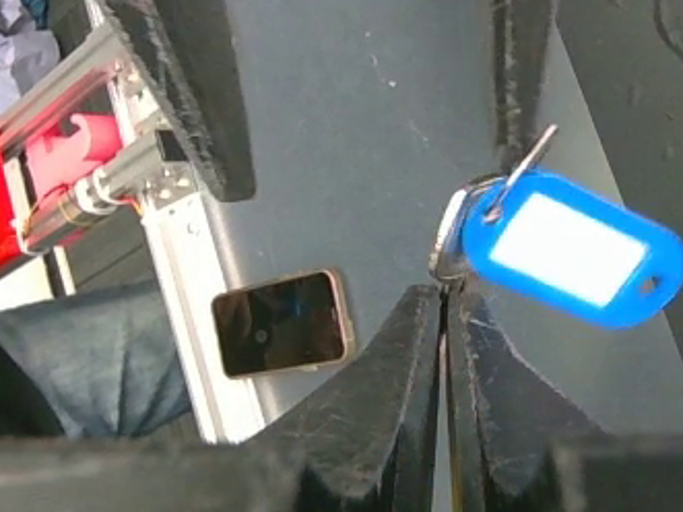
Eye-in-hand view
If your gaze crosses the photo side to side and lands on the phone near column 279, row 321 earlier than the keys near column 463, row 226, which edge is it heading toward, left or right?
right
Suppose the lens is sharp at the distance of the keys near column 463, row 226. Is the phone near column 279, row 321 blurry from being behind the focus or in front of the focus?
behind the focus
Which way in the image should the keys near column 463, row 226 be dragged so it ends up nearer the phone near column 279, row 321, left or right?
left
